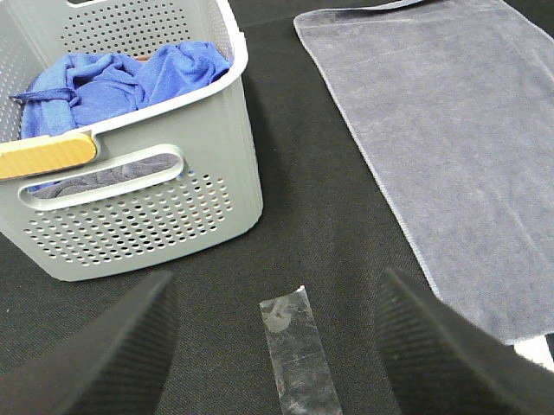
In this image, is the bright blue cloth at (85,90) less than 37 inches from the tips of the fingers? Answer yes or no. Yes
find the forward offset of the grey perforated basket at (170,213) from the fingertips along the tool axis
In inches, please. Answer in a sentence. The gripper's remaining advance to be level with the grey perforated basket is 10 inches.
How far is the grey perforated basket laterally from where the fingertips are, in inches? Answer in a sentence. The arm's lateral step to align the jaws with the grey perforated basket is 4 inches left.
